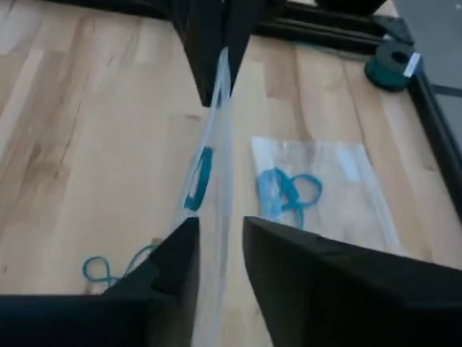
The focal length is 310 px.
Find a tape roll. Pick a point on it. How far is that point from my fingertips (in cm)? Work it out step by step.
Where the fingertips would meet: at (220, 228), depth ≈ 10.9 cm
Tape roll: at (391, 67), depth ≈ 43.2 cm
Ahead = object depth − fingertip depth = 43.2 − 10.9 = 32.3 cm
Right of the fingertips ≈ 27.1 cm
Down from the fingertips ≈ -16.9 cm
Total distance = √(ahead² + right² + down²) = √(32.3² + 27.1² + (-16.9)²) = 45.4 cm
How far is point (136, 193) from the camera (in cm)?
31.6
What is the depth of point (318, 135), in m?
0.392
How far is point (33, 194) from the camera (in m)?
0.299
